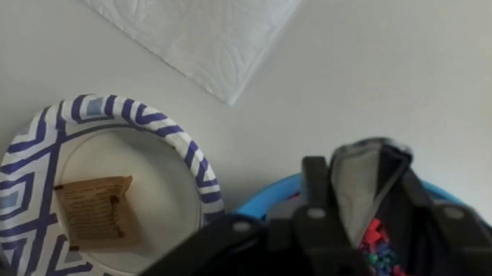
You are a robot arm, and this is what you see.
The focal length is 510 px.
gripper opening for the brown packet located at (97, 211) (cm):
5
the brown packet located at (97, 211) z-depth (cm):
33
